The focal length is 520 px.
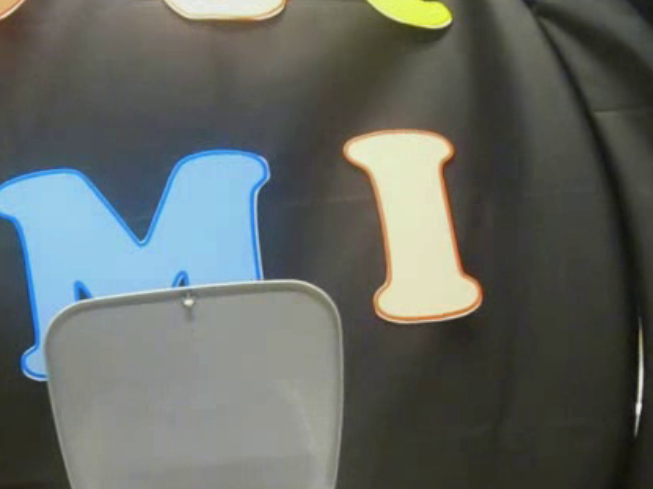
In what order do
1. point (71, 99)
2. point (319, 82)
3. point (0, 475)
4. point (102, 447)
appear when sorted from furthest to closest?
point (319, 82)
point (71, 99)
point (0, 475)
point (102, 447)

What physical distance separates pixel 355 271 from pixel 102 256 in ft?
1.025

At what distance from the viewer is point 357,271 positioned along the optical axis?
650mm

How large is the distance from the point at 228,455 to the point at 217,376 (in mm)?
65

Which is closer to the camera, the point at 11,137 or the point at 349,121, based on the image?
the point at 11,137

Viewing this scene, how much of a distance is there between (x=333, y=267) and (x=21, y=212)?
15.47 inches

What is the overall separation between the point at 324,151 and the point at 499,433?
50.8 centimetres

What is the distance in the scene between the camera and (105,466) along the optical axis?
0.910 ft

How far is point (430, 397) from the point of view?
659mm

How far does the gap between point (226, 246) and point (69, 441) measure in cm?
36.5

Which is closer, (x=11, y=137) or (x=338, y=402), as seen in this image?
(x=338, y=402)

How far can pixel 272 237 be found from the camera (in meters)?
0.624

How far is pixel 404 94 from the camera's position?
2.334 feet

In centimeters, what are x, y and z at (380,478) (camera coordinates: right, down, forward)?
(9.3, 34.8, 62.4)

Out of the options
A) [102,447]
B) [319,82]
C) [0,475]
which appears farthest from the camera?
[319,82]

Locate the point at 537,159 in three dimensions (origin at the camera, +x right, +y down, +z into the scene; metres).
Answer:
(0.347, -0.175, 0.757)

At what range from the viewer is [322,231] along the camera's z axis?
2.115 ft

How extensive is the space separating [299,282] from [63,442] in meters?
0.194

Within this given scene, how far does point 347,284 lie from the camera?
0.644 metres

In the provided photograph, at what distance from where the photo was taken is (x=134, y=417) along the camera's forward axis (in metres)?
0.283

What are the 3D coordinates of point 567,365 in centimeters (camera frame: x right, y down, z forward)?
(39.5, 17.5, 72.1)

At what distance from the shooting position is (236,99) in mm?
641
